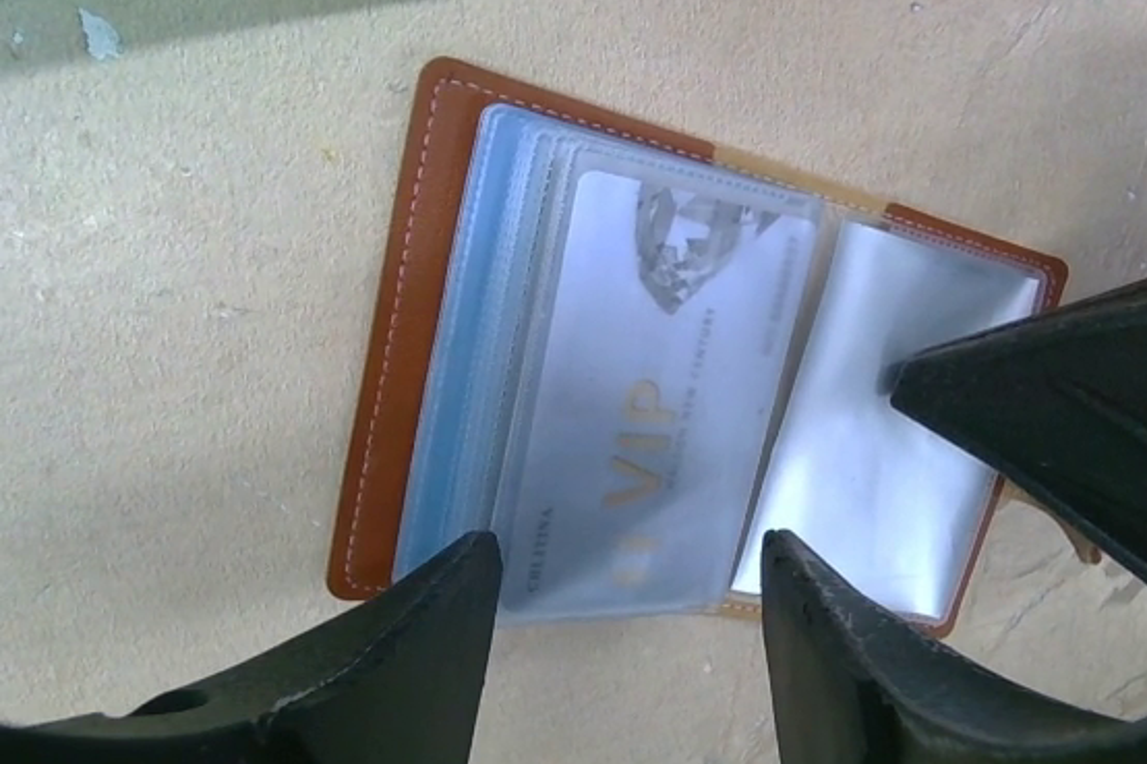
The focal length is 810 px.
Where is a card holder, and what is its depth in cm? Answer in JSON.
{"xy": [636, 276], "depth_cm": 15.2}
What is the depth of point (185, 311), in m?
0.143
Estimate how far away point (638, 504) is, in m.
0.167
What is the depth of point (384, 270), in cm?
14.9
